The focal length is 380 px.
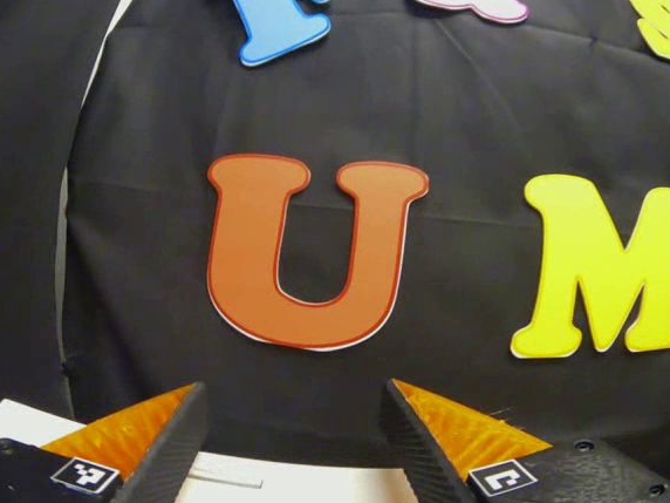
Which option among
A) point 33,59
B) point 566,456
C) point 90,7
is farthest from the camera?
point 90,7

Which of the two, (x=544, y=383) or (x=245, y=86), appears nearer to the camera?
(x=544, y=383)

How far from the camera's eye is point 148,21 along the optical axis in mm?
569

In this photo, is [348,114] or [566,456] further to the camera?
[348,114]

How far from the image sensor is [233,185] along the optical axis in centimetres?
53.7

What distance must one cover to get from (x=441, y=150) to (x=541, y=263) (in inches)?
9.14

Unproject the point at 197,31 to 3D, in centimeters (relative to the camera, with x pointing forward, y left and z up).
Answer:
(56.7, 26.0, 47.9)

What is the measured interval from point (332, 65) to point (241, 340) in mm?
503

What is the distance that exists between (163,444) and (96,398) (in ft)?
2.151

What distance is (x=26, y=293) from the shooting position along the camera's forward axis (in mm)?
466

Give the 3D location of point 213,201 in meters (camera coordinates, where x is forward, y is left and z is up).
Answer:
(0.542, 0.184, 0.086)

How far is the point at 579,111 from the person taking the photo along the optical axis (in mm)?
457

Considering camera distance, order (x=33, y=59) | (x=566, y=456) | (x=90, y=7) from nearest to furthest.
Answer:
(x=566, y=456)
(x=33, y=59)
(x=90, y=7)

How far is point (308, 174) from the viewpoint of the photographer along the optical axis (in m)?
0.524

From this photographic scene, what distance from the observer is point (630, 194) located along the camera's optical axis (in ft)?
1.468

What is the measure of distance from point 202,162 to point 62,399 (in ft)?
1.868

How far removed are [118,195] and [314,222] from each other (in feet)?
1.116

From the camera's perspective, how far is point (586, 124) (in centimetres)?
45.6

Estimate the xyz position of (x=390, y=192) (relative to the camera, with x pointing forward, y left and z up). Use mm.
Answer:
(506, -77, 91)

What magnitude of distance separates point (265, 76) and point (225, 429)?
649 millimetres

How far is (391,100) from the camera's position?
0.514m

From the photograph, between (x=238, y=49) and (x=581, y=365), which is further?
(x=238, y=49)

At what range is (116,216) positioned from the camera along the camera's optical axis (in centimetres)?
54.6
